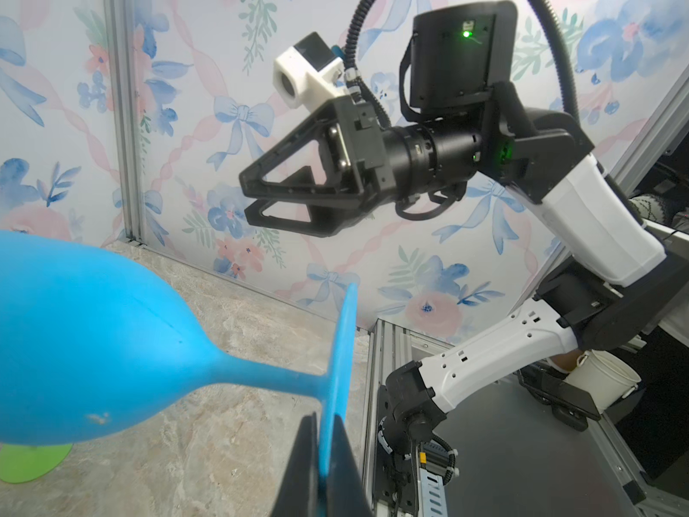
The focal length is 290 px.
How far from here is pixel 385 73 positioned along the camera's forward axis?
555 mm

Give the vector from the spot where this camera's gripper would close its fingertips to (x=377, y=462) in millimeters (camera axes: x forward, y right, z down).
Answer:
(381, 60, 260)

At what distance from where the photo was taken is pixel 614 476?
61.4cm

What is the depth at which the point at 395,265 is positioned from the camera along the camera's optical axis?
72.1cm

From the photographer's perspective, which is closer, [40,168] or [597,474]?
[40,168]

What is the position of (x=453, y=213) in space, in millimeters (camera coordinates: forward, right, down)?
(650, 231, -90)

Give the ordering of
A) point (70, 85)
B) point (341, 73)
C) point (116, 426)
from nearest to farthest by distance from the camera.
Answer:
point (116, 426) < point (341, 73) < point (70, 85)

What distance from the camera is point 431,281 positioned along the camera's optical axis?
727mm

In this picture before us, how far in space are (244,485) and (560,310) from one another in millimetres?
478

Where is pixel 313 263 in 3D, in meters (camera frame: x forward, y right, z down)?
(0.755, -0.085, 0.012)

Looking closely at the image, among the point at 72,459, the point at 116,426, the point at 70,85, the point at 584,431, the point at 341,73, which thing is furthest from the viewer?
the point at 584,431

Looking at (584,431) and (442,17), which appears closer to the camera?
(442,17)

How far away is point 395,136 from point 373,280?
1.721 feet

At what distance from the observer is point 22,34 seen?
0.442 m

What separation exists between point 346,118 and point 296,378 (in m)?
0.159

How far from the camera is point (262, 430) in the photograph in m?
0.458

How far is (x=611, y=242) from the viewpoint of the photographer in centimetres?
31.5

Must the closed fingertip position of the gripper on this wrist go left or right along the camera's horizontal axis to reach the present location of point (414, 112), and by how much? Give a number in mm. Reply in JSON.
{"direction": "right", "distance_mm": 67}

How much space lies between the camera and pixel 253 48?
1.874ft

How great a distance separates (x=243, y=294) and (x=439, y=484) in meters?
0.530

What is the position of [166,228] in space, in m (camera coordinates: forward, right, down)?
(0.780, -0.509, -0.079)

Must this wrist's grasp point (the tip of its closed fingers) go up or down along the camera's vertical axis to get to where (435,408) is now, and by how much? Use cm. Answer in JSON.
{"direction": "down", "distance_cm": 15.2}

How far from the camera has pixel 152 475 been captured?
36.0cm

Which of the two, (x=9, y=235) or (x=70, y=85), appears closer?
(x=9, y=235)

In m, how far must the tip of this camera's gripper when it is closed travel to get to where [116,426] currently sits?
0.070

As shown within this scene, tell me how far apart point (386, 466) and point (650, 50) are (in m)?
0.750
